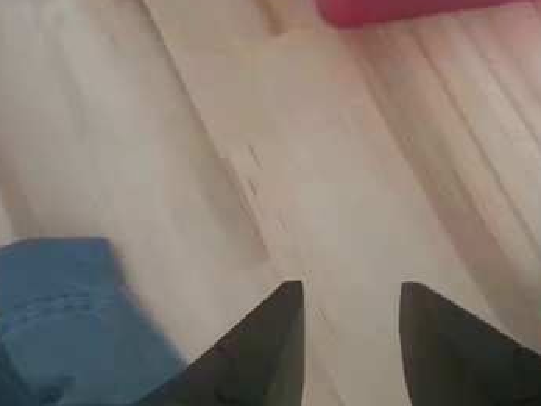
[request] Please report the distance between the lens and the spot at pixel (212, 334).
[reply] Looks like 32 cm.
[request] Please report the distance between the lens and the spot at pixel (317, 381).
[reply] Looks like 31 cm.
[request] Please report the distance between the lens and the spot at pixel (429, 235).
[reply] Looks like 33 cm.
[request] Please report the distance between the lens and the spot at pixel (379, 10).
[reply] Looks like 34 cm.
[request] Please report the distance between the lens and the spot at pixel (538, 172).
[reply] Looks like 33 cm.
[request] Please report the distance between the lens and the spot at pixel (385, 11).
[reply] Looks like 34 cm.
